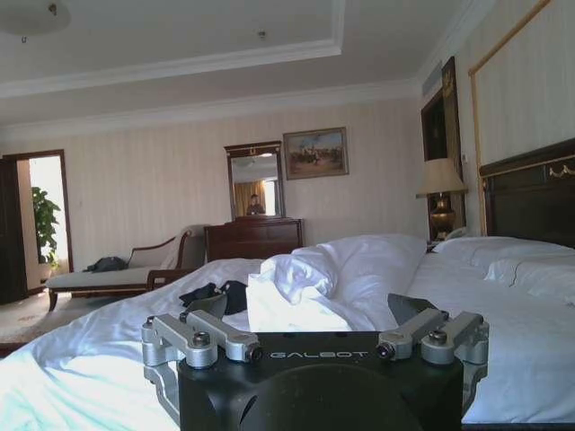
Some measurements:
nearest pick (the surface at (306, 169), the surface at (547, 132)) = The surface at (547, 132)
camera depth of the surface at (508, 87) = 2.28 m
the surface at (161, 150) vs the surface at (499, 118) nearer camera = The surface at (499, 118)
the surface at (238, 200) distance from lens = 4.58 m
